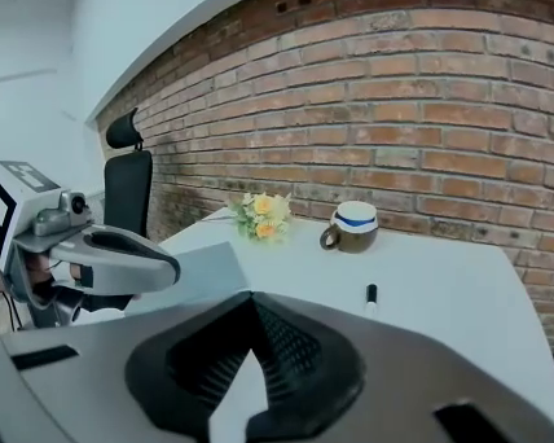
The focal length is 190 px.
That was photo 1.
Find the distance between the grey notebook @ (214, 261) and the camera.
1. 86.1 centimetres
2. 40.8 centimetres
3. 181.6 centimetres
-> 2.
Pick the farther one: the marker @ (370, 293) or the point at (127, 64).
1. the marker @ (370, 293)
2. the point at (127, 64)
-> 2.
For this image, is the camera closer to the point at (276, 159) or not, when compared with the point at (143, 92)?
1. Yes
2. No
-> 1.
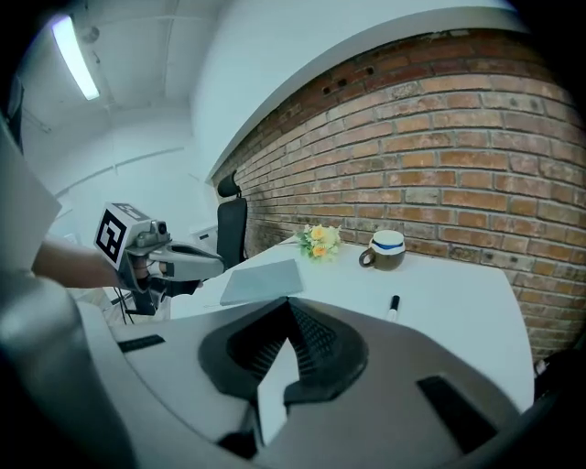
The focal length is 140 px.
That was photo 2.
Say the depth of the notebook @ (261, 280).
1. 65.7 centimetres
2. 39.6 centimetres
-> 2.
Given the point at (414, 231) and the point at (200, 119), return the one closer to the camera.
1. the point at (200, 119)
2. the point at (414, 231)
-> 2.
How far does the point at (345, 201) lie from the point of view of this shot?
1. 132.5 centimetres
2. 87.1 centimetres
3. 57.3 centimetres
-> 3.
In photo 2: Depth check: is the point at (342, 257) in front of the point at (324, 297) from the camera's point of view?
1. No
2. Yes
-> 1.
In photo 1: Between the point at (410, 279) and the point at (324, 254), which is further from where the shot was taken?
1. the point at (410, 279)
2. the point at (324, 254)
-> 2.
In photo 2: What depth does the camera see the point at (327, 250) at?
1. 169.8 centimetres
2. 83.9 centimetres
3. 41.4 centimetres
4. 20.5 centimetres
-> 3.
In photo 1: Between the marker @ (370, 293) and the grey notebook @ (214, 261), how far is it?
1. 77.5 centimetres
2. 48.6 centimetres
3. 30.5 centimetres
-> 3.
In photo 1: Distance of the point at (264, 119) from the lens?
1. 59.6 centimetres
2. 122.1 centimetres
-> 1.
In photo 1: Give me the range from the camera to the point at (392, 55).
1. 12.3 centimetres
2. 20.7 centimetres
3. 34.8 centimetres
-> 3.
